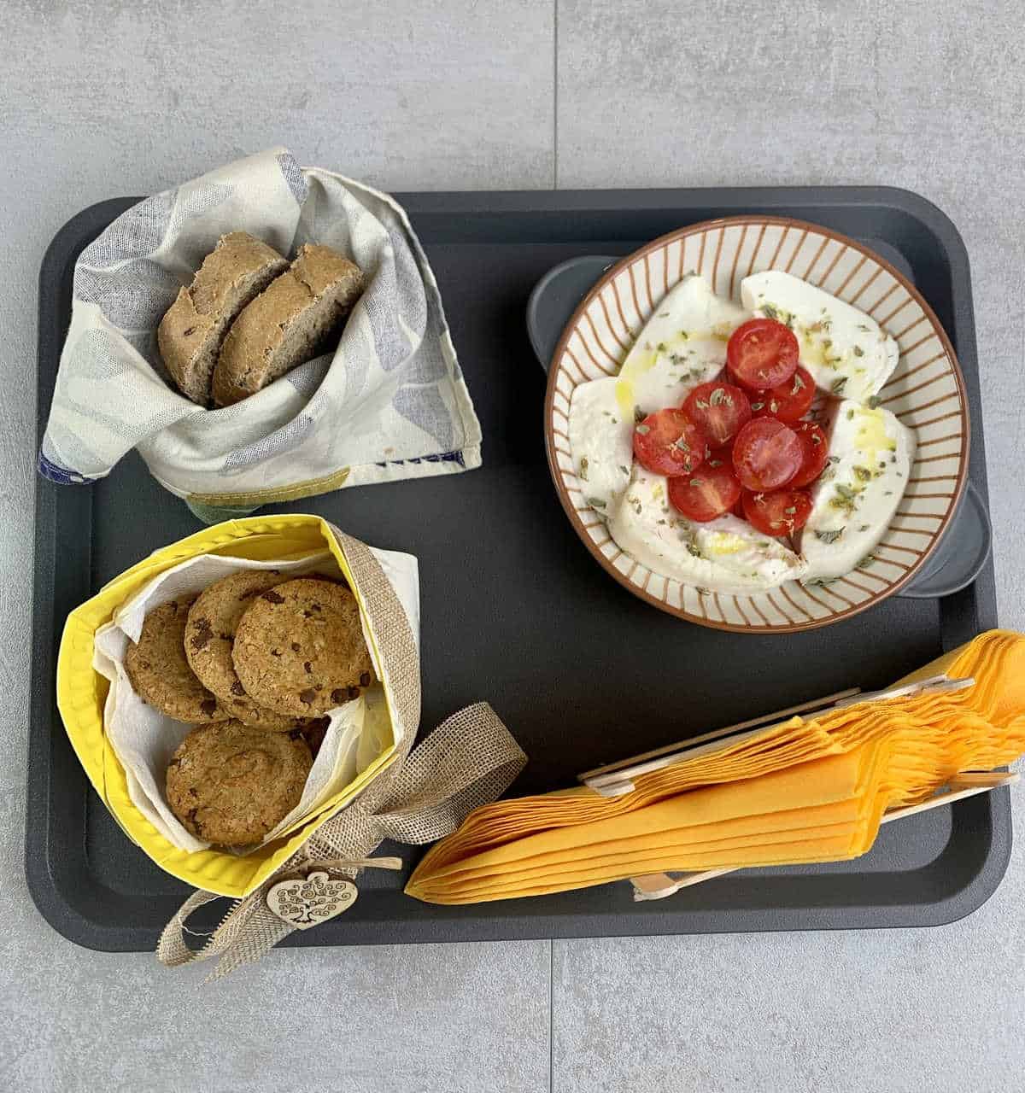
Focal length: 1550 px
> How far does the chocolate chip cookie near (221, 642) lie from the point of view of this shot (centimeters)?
66.1 cm from the camera.
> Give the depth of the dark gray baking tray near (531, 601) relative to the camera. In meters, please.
Estimated at 0.733 m.
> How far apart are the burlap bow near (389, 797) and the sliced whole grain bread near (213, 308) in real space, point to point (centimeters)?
roughly 23.2 cm
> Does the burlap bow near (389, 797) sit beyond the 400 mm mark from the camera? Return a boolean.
true
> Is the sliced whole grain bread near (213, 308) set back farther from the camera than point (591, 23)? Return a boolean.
false
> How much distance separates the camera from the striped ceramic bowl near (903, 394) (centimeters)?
Around 71.0 cm.
